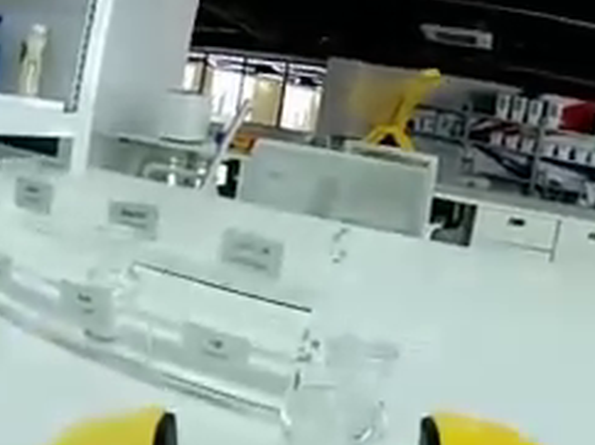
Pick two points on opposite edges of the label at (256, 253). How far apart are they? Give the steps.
Actual span ≈ 4.7 cm
Edge pixels: (223, 244), (282, 260)
Span in the image = √((282 − 223)² + (260 − 244)²) = 61 px
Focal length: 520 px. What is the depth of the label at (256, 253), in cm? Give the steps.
Distance from the camera = focal length × actual span ÷ span in the image = 520 × 4.7 ÷ 61 = 40.1 cm
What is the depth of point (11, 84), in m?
1.175
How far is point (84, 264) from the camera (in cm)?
38.9
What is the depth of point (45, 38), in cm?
113.4
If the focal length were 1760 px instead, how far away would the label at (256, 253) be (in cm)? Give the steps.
Distance from the camera = focal length × actual span ÷ span in the image = 1760 × 4.7 ÷ 61 = 135.6 cm
